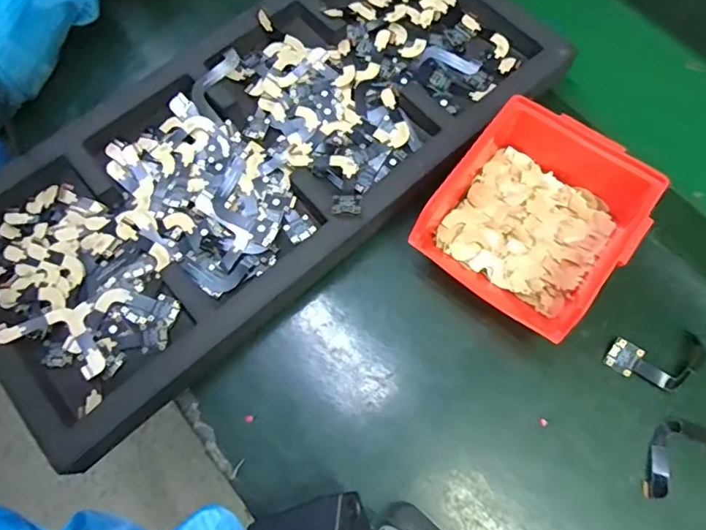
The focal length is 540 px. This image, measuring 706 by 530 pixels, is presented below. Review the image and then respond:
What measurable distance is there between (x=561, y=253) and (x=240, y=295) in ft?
0.77

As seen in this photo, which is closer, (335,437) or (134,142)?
(335,437)

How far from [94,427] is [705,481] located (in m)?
0.39

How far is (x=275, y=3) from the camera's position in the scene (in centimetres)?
46.1

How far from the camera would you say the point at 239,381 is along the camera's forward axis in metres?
0.39

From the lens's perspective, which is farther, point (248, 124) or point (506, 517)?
point (248, 124)

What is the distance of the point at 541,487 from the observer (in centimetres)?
35.7

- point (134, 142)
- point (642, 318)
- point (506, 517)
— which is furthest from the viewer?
point (134, 142)

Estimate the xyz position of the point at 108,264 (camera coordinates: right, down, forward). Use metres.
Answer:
(-0.181, -0.001, 0.403)

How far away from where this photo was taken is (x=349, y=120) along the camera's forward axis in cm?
43.8

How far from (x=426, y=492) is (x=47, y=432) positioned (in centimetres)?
24.2

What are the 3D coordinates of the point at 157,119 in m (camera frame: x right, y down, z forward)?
(-0.162, -0.121, 0.447)

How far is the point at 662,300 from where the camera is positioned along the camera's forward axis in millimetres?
402

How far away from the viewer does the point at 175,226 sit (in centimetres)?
41.3

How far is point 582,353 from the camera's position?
1.271ft

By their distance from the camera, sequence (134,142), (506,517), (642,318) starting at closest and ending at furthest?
(506,517) → (642,318) → (134,142)

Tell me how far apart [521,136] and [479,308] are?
14.2 centimetres

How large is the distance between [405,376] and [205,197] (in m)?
0.20

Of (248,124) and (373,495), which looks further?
(248,124)

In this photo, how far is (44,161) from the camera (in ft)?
1.37

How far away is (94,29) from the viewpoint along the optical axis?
491mm

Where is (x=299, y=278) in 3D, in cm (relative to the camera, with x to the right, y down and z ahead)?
(-3.8, 0.9, 38.1)

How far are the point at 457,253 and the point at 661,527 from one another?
216mm
